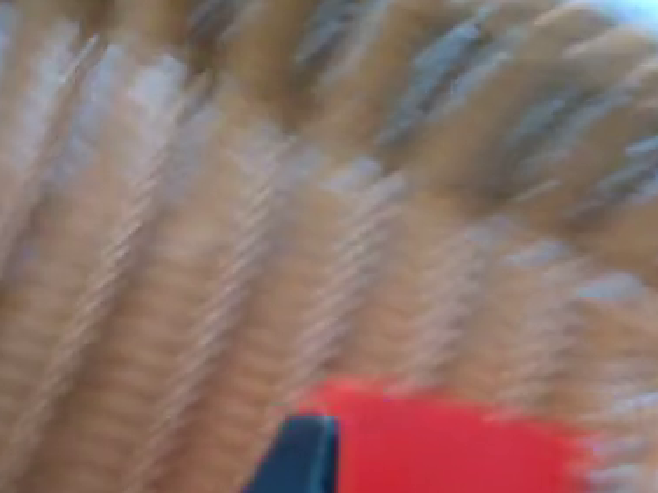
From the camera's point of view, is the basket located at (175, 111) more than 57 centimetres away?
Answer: nope
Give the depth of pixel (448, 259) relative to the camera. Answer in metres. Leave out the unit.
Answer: 0.310
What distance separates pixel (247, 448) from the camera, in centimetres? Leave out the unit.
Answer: 29.1
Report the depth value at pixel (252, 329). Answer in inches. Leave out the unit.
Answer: 11.7
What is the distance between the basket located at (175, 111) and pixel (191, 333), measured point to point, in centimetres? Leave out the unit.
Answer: 6.3
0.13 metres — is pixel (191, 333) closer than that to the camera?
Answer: nope
